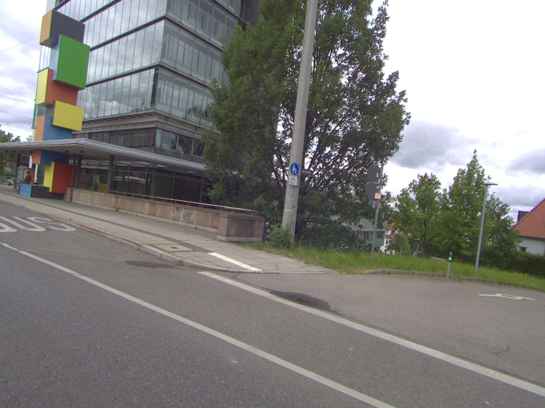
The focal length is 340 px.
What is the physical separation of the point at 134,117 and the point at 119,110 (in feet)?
4.97

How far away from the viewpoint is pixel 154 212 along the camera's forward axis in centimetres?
1682

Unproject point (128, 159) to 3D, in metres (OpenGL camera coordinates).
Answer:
(-9.16, 2.74, -21.84)

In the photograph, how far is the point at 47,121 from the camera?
77.1 feet

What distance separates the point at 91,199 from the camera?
21515 millimetres

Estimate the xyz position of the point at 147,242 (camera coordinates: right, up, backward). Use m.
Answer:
(-3.43, -1.03, -9.32)

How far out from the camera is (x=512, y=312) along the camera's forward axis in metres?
7.23

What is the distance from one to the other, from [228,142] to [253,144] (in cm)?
170

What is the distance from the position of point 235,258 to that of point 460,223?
1937 cm

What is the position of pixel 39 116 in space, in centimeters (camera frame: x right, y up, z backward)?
(-1630, 585, -2419)

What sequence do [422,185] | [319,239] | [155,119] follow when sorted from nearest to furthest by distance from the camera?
[319,239]
[155,119]
[422,185]

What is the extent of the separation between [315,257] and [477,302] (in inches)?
174

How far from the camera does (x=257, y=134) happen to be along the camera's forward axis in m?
14.4

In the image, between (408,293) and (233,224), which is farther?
(233,224)

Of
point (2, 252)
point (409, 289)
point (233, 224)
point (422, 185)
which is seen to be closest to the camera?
point (2, 252)

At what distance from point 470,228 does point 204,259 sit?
2266cm

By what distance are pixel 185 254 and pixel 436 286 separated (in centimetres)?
696

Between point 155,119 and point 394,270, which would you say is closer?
point 394,270

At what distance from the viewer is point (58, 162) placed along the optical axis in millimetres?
24185

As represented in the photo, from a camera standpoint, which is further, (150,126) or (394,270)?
(150,126)

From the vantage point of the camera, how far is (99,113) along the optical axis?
31.0m

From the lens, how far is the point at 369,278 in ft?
29.5

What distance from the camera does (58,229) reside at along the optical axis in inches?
430
